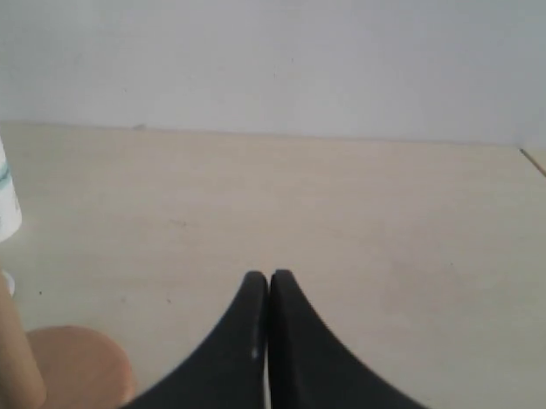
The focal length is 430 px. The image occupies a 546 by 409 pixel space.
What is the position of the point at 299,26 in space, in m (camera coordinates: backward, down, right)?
(-0.572, -0.239, 0.035)

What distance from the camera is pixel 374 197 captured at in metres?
0.520

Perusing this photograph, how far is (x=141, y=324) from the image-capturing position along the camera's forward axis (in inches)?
13.79

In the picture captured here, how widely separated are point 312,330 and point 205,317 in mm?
287

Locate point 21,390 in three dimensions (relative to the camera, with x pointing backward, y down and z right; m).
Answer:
(-0.257, 0.109, -0.147)

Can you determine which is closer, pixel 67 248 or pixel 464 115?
pixel 67 248

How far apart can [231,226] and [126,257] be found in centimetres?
11.1

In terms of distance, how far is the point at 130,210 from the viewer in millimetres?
487

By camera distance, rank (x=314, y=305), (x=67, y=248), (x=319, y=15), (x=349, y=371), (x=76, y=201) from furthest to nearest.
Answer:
(x=319, y=15) → (x=76, y=201) → (x=67, y=248) → (x=314, y=305) → (x=349, y=371)

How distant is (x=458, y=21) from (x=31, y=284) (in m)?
0.570

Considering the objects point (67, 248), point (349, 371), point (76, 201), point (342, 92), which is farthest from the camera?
point (342, 92)

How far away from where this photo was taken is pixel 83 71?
24.94 inches

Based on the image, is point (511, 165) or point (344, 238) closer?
point (344, 238)

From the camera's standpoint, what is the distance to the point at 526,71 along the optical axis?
1.906 ft

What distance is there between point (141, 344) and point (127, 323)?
0.089 ft

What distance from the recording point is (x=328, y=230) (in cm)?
46.3

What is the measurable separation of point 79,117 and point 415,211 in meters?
0.522

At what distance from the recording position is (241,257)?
422mm

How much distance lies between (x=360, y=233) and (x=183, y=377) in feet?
1.327

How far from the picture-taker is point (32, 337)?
0.315 meters

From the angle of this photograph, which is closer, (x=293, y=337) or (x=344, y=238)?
(x=293, y=337)

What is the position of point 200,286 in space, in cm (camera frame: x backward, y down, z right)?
(-38.9, 7.3, -6.5)

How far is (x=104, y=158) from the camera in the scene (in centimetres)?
59.3
